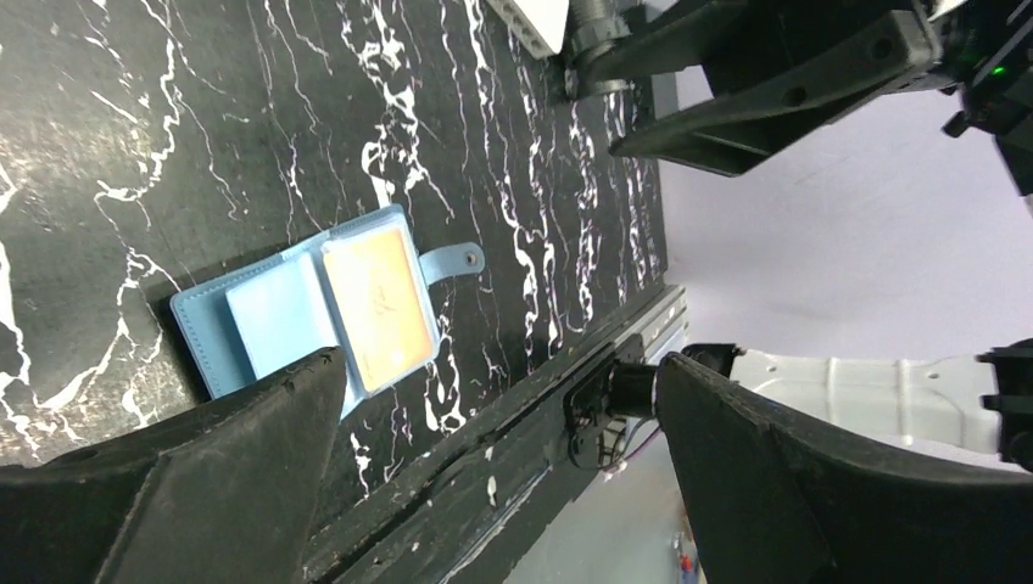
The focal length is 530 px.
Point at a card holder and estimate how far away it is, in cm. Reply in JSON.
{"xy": [335, 292], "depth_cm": 29.1}
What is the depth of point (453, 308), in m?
0.400
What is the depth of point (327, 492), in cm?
30.8
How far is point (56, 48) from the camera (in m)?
0.205
